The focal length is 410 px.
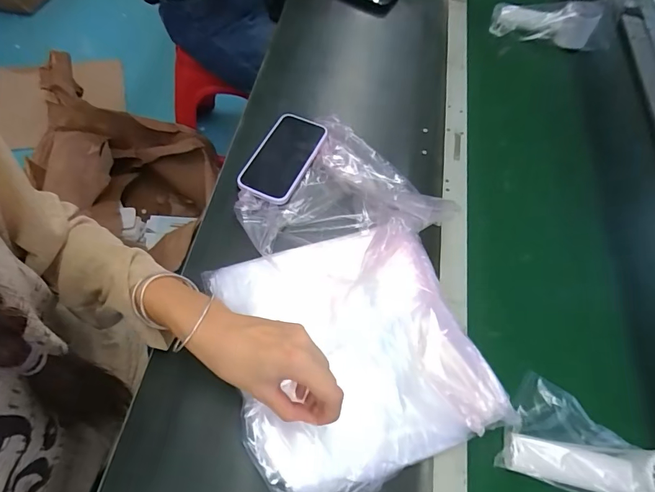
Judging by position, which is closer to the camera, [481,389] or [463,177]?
[481,389]

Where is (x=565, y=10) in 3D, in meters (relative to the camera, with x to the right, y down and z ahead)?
(0.407, -0.406, 0.746)

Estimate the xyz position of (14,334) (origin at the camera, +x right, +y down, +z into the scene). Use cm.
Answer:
(-20.1, 5.7, 24.4)

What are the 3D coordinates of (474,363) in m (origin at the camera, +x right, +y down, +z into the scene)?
(0.148, 0.119, 0.429)

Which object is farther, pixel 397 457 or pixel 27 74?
pixel 27 74

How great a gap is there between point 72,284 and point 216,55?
2.595 feet

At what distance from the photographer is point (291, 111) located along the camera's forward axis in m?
0.603

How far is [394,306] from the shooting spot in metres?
0.438

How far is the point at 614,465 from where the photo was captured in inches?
15.37

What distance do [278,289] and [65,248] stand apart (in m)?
0.217

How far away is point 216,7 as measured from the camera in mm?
885

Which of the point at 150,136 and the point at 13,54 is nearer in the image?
the point at 150,136

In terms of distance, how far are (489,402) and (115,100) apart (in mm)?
1818

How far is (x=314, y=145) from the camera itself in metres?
0.581

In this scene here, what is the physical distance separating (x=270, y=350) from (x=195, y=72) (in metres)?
0.959

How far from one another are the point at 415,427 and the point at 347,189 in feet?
0.947

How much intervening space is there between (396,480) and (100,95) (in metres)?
1.834

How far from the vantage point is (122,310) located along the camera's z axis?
0.360 metres

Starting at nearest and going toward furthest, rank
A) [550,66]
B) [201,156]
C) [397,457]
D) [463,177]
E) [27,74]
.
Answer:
[397,457], [463,177], [550,66], [201,156], [27,74]

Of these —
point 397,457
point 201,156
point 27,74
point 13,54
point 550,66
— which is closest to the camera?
point 397,457

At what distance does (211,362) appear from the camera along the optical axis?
33.2 centimetres

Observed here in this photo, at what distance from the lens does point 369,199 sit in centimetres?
52.2

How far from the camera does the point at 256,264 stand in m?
0.476
